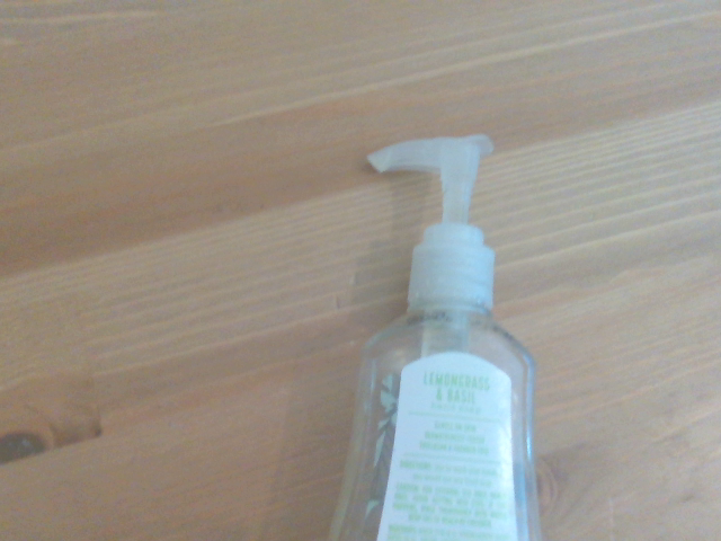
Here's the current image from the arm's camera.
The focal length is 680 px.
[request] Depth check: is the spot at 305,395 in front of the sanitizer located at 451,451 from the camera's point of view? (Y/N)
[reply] N
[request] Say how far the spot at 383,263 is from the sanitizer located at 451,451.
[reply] ~76 millimeters
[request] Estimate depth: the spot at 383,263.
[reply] ~245 millimeters
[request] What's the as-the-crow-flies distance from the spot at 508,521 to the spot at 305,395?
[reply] ~77 millimeters
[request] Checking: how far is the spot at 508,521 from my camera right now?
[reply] ~194 millimeters
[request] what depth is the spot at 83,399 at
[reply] ~226 millimeters
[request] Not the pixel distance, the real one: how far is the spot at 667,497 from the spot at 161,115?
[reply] ~223 millimeters
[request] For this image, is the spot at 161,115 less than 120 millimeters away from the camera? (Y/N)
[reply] N
